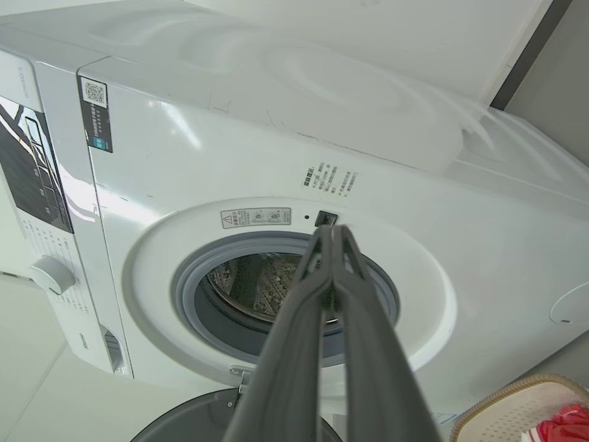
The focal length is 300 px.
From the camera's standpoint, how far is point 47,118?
292 mm

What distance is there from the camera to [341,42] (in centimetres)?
75.1

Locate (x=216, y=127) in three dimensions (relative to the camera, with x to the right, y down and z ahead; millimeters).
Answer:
(-68, -82, 274)

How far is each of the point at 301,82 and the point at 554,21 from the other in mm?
713

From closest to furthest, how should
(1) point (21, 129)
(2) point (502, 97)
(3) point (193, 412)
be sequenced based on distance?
(1) point (21, 129) < (3) point (193, 412) < (2) point (502, 97)

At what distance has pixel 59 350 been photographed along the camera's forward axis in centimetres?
113.2

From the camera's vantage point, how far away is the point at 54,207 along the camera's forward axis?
367mm

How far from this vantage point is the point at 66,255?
418 mm

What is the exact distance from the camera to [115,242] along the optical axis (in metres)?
0.383

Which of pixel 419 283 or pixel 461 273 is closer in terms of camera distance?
pixel 461 273

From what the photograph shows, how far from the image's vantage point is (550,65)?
0.639m

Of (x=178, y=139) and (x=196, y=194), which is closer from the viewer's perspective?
(x=178, y=139)

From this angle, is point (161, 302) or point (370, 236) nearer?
point (370, 236)

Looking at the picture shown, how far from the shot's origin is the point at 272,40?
0.573 m

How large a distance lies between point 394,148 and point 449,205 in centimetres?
8.2

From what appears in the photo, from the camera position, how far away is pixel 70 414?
1.045 metres

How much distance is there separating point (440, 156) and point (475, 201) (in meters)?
0.065

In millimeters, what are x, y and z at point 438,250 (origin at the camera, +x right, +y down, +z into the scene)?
(167, 34, 335)

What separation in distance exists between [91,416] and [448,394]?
112.3 centimetres

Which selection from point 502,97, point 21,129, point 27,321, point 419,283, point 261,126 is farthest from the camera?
point 27,321

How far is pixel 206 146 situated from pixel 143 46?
156 mm

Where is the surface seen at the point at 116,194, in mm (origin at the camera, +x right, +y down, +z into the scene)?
(-185, -28, 335)

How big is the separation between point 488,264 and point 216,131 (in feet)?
1.105
